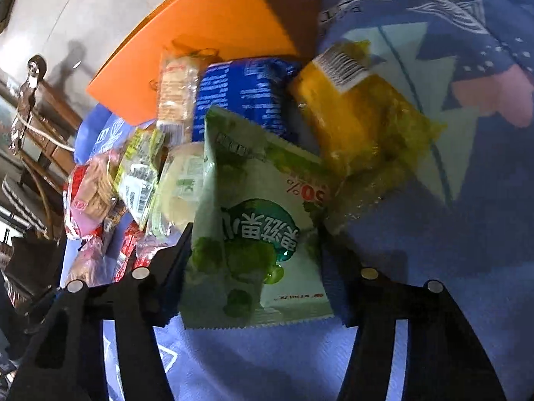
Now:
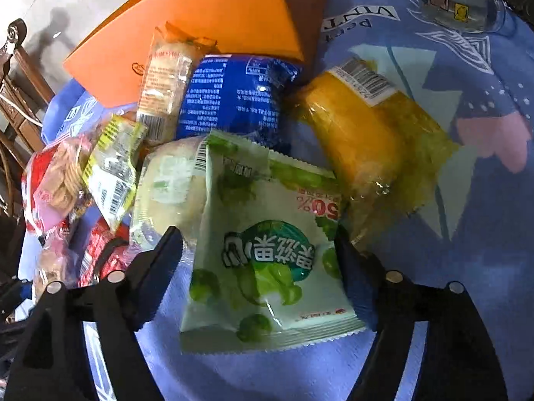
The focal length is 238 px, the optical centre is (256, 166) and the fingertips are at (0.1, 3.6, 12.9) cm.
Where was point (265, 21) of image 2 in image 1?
[257, 26]
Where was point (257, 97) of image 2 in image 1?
[259, 94]
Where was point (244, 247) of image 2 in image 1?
[232, 223]
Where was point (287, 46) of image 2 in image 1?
[281, 45]
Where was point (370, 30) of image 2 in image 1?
[361, 15]
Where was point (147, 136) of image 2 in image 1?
[166, 142]
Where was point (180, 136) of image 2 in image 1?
[195, 139]
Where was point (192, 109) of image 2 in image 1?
[204, 114]
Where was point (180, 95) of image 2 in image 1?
[192, 103]
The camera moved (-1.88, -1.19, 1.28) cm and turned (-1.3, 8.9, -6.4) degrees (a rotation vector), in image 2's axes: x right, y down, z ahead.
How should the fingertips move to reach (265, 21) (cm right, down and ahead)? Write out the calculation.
In image 1: (257, 26)
Lens distortion: large, but it has little effect on this depth
With the camera's turn undone = (257, 26) rotated by (1.3, -8.9, 6.4) degrees = (236, 17)
Disparity in x = 236 - 265 = -29 px
Pixels from centre = 236 - 256 = -20 px
Depth = (focal length × move right - pixels from centre × move ahead) / disparity = (238 × (-1.88) - (-20) × 1.28) / (-29) = (-447.44 - (-25.6)) / (-29) = -421.84 / (-29) = 14.5 cm
Right of the camera ≈ 0.7 cm
Down from the camera ≈ -10.2 cm
Offset = (right, down, depth) - fingertips = (0.7, -10.2, 14.5) - (0.1, 3.6, 12.9) = (0.6, -13.8, 1.6) cm
If I closed now, would that point be between the fingertips? no
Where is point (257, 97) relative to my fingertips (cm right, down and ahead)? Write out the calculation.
In image 1: (259, 94)
Lens distortion: small
With the camera's turn undone = (259, 94) rotated by (1.3, -8.9, 6.4) degrees = (230, 86)
Disparity in x = 230 - 257 = -27 px
Pixels from centre = 230 - 256 = -26 px
Depth = (focal length × move right - pixels from centre × move ahead) / disparity = (238 × (-1.88) - (-26) × 1.28) / (-27) = (-447.44 - (-33.28)) / (-27) = -414.16 / (-27) = 15.3 cm
Right of the camera ≈ 0.1 cm
Down from the camera ≈ -4.6 cm
Offset = (right, down, depth) - fingertips = (0.1, -4.6, 15.3) - (0.1, 3.6, 12.9) = (0.0, -8.2, 2.4) cm
If I closed now, would that point be between the fingertips? no
